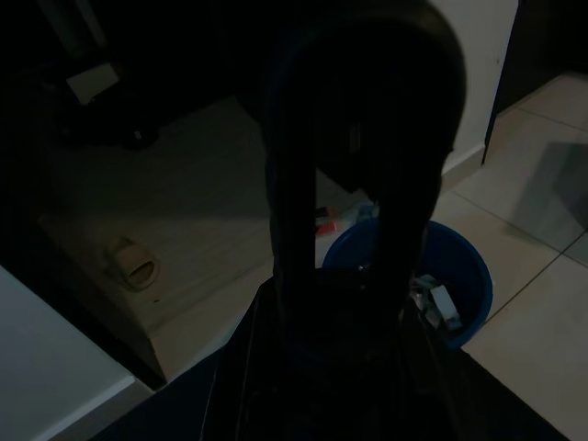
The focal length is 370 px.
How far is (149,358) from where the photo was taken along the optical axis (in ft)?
2.656

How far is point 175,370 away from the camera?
0.834 m

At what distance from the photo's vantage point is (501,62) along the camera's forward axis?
3.130 ft

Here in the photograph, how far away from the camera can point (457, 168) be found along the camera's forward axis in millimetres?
1099

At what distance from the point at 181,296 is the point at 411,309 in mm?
960

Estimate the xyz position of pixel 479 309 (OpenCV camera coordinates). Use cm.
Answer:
(30.9, 15.2, 60.6)

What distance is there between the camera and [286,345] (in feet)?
0.224

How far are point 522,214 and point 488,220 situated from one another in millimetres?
96

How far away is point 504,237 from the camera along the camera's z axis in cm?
98.3

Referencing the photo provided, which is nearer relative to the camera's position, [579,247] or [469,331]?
[469,331]

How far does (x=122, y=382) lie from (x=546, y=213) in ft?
3.726

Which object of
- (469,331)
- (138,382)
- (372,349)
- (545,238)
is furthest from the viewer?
(545,238)

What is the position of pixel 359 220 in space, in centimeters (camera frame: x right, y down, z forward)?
(19.4, 1.2, 105.5)

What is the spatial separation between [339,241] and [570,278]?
2.032ft

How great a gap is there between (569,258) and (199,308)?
3.065 feet

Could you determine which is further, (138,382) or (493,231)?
(493,231)

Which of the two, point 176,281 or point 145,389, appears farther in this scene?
point 176,281

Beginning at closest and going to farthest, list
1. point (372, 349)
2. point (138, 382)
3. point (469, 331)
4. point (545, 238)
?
1. point (372, 349)
2. point (469, 331)
3. point (138, 382)
4. point (545, 238)

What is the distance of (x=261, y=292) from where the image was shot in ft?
0.257

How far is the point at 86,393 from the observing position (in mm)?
723

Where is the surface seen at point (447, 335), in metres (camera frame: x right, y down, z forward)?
(0.277, 0.210, 0.652)

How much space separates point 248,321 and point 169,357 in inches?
34.67

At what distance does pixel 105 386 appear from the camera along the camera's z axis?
739 mm
